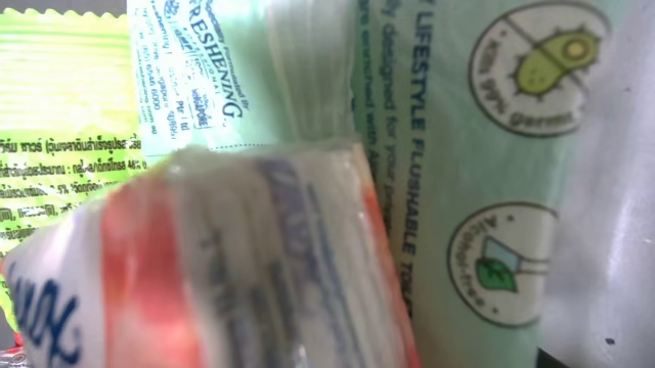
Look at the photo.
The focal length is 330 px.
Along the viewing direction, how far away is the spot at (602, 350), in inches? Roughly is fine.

4 inches

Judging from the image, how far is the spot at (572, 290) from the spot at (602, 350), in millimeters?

22 millimeters

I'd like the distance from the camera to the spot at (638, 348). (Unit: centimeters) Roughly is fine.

10 centimeters

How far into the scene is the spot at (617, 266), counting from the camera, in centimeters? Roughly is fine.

9 centimeters

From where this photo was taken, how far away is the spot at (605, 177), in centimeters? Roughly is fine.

9 centimeters

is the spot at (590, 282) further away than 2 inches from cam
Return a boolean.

true

